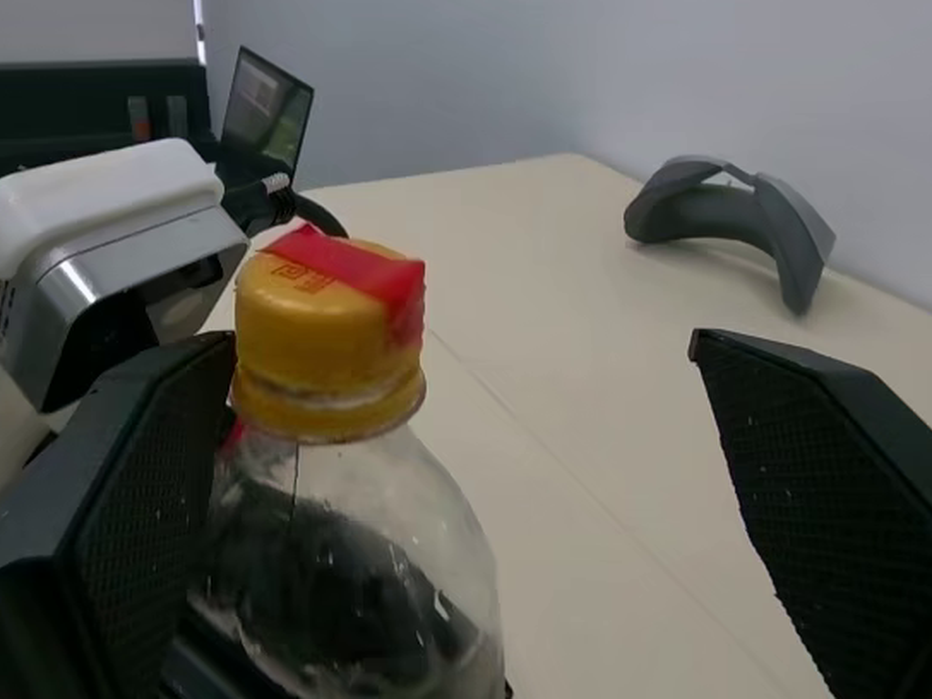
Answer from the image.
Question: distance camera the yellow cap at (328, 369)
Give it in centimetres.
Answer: around 9.1 centimetres

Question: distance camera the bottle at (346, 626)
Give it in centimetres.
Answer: around 11.1 centimetres

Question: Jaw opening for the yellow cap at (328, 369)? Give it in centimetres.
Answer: around 2.6 centimetres

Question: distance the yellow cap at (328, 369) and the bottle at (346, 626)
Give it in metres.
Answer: around 0.049 metres

